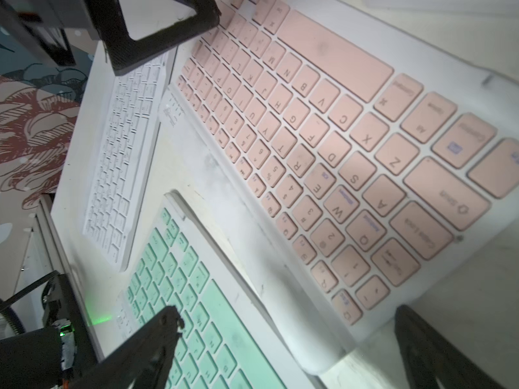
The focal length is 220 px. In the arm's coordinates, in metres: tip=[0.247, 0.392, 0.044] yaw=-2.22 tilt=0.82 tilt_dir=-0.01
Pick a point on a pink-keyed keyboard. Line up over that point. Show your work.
Pink-keyed keyboard: pixel (375, 170)
Spot straight below the gripper: (316, 299)
Offset right in the picture ≈ 0.034 m
Offset up in the picture ≈ 0.062 m
Picture right, in the arm's axes = (cos(yaw), sin(yaw)) = (cos(-2.22), sin(-2.22)) = (-0.605, -0.797)
Picture up, in the arm's axes = (-sin(yaw), cos(yaw)) = (0.797, -0.605)
Move = offset right × picture right + offset up × picture up = 0.034 × (-0.605, -0.797) + 0.062 × (0.797, -0.605) = (0.029, -0.065) m
New position = tip + move = (0.247, 0.392) + (0.029, -0.065) = (0.276, 0.327) m
Distance to move = √(0.029² + (-0.065)²) = 0.071 m
Lined up before moving (within 0.02 m)? 0.071 ≥ 0.02, so no
